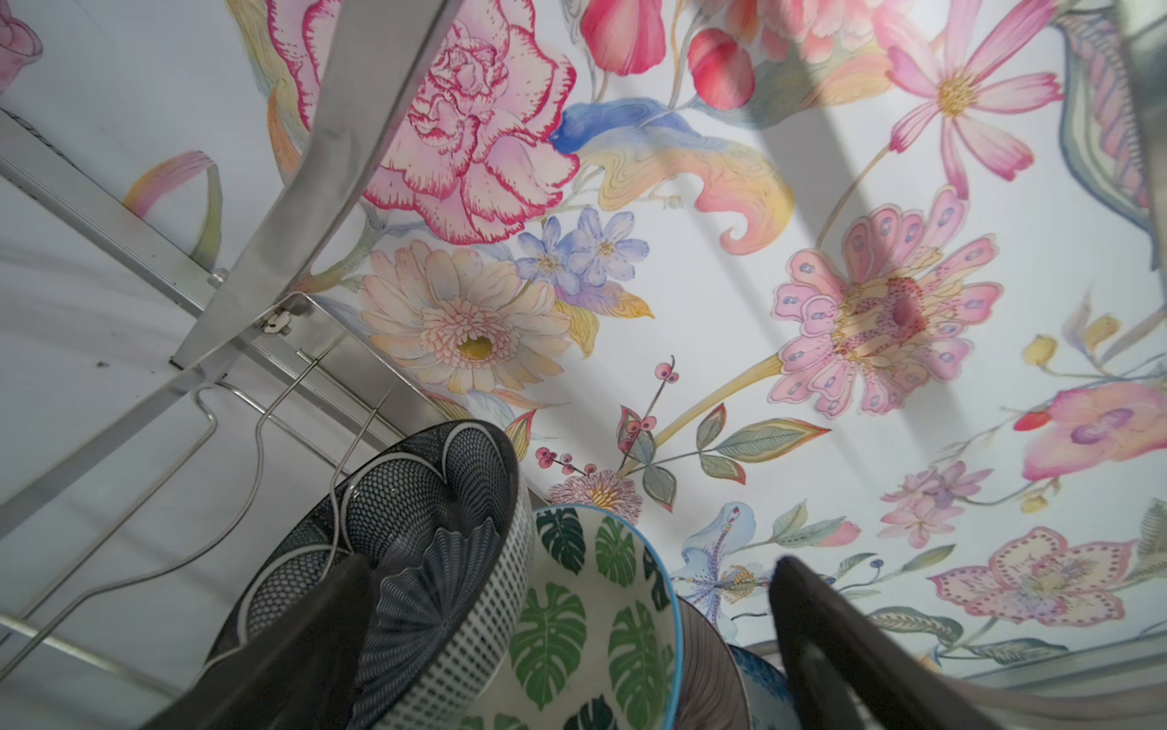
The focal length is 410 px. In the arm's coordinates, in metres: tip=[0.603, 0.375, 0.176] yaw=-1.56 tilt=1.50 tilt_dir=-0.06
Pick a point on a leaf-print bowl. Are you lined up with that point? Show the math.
Leaf-print bowl: at (589, 670)
Going straight down, the gripper lands at: (483, 622)
Gap right in the picture ≈ 0.102 m
Gap up in the picture ≈ 0.031 m (measured in the arm's xy plane; from this camera angle, the point appears below the landing spot)
Picture right, in the arm's axes = (cos(yaw), sin(yaw)) = (cos(-1.56), sin(-1.56)) = (0.011, -1.000)
Picture up, in the arm's axes = (-sin(yaw), cos(yaw)) = (1.000, 0.011)
Move = gap right · picture right + gap up · picture up = 0.102 · (0.011, -1.000) + 0.031 · (1.000, 0.011) = (0.032, -0.102) m
Goal = tip + move = (0.603, 0.375) + (0.032, -0.102) = (0.635, 0.273) m
Distance to move = √(0.032² + (-0.102)²) = 0.107 m
Lined up (within 0.02 m)? 0.107 ≥ 0.02, so no
